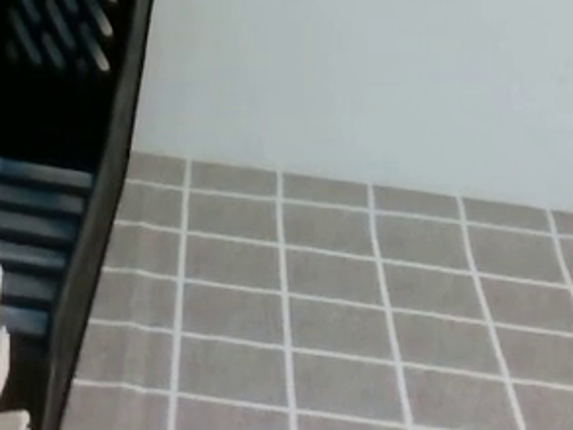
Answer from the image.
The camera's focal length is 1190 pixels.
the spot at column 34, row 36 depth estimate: 57.5 cm
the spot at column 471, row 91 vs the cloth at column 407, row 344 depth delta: 9.0 cm
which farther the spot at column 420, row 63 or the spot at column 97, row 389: The spot at column 420, row 63
